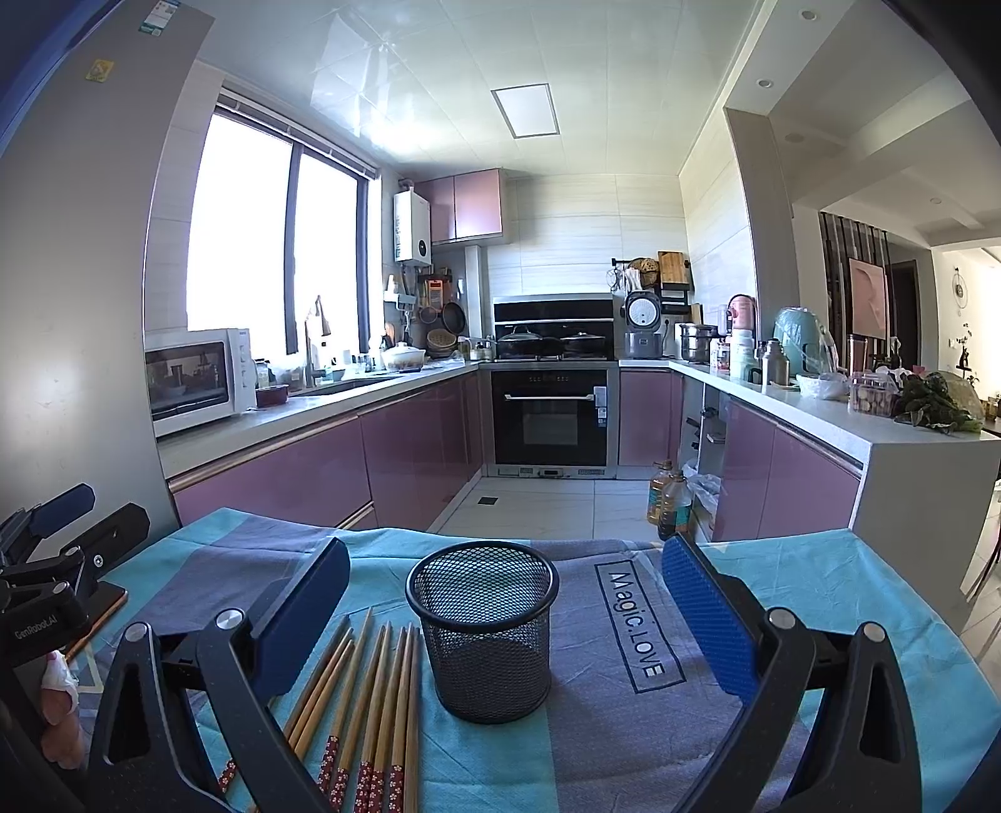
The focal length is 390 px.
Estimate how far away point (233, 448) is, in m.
0.672
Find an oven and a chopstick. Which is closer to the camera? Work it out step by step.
Oven: at (554, 413), depth ~ 251.9 cm
Chopstick: at (387, 729), depth ~ 18.0 cm
Depths: 18.0 < 251.9
Closer: chopstick
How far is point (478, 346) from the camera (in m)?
2.897
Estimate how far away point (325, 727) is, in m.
0.173
